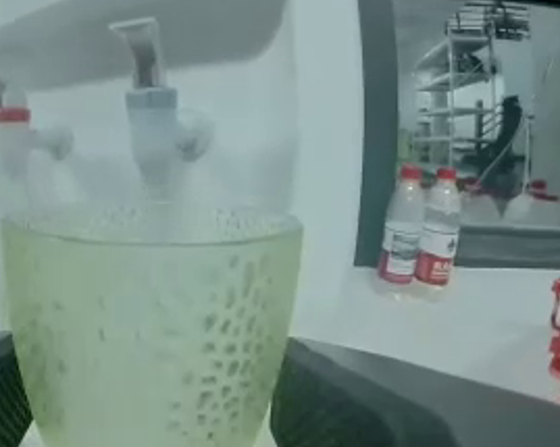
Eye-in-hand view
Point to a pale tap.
142,111

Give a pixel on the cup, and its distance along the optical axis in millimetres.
148,360, 56 mm

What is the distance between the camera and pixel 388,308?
Roughly 564 mm.

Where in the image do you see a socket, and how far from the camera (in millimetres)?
Not found.

